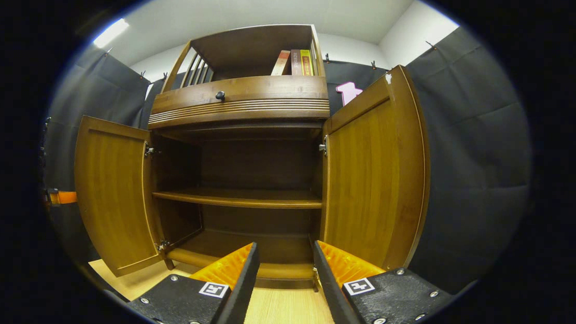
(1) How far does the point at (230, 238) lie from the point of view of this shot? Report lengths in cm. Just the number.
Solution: 69.4
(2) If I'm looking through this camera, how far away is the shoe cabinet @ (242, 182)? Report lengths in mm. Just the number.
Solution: 748
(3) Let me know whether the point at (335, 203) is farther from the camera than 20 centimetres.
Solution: Yes
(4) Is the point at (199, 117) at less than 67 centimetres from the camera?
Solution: Yes
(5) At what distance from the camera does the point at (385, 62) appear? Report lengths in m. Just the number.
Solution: 1.432
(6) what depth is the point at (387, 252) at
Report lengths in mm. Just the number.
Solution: 140
